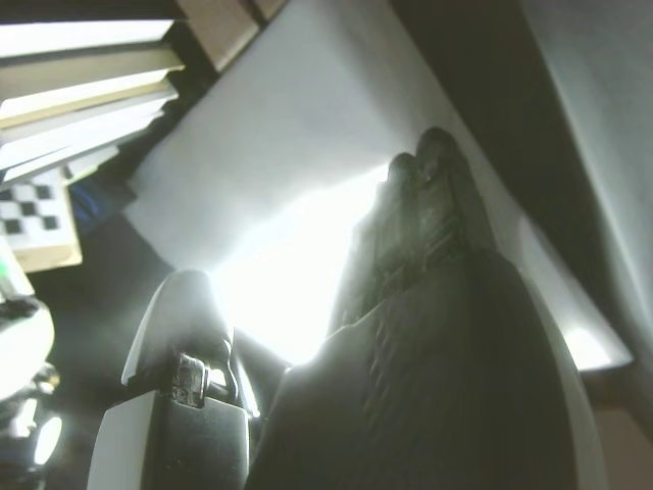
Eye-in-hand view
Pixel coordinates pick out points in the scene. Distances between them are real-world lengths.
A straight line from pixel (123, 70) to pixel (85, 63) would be 2.2 cm long.
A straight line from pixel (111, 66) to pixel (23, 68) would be 4.8 cm long.
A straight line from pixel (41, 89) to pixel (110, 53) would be 5.5 cm long.
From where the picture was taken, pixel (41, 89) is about 17.6 cm away.
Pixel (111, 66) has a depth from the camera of 20.9 cm.
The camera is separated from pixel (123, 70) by 21.4 cm.
